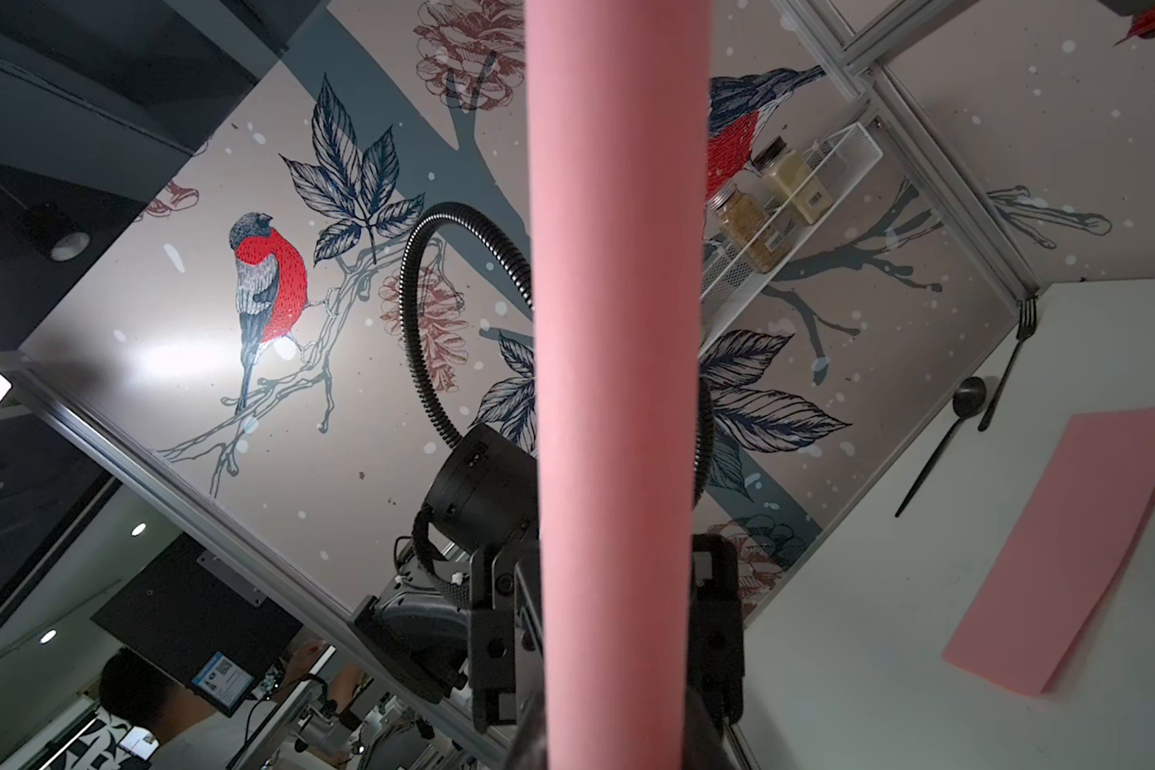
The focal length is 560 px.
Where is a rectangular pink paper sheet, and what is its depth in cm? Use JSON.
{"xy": [1068, 548], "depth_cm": 51.9}
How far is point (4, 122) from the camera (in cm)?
207.1
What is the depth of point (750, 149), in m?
0.789
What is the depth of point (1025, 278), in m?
0.832
